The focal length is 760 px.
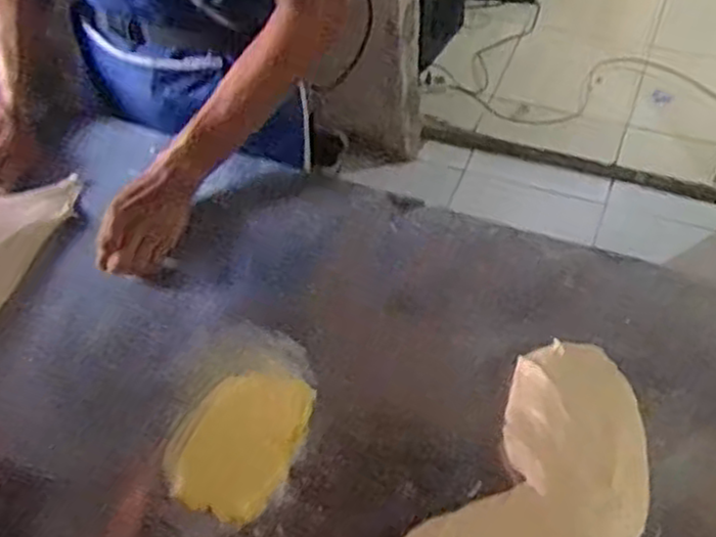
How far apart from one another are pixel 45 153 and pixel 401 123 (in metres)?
1.23

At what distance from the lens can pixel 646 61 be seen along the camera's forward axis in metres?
2.30

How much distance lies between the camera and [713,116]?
214.6 cm

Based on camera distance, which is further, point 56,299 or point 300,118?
point 300,118

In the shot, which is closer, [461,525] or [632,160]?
[461,525]

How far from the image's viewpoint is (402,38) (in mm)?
1928

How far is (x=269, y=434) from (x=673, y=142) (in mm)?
1767

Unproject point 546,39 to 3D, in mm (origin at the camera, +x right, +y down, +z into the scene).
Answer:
(595, -720, 2429)

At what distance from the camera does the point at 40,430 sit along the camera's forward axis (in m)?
0.70

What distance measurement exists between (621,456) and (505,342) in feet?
0.55

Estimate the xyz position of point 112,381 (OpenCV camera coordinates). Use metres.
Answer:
(-0.242, 0.111, 0.743)

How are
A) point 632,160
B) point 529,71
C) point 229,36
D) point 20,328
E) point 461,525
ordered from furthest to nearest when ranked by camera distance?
1. point 529,71
2. point 632,160
3. point 229,36
4. point 20,328
5. point 461,525

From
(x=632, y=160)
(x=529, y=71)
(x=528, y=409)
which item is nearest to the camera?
(x=528, y=409)

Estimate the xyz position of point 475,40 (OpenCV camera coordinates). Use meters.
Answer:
(0.381, -0.739, 2.502)

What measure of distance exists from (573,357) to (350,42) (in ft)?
1.94

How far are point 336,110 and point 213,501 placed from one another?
1.53 m

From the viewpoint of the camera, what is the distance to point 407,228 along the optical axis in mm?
837

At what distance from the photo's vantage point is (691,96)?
2207mm

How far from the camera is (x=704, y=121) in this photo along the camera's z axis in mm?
2134

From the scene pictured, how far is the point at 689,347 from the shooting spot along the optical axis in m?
0.71

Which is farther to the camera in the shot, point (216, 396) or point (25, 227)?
point (25, 227)

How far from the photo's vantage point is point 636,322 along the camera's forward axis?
74.0cm

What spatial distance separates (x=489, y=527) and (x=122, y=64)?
71.9 centimetres
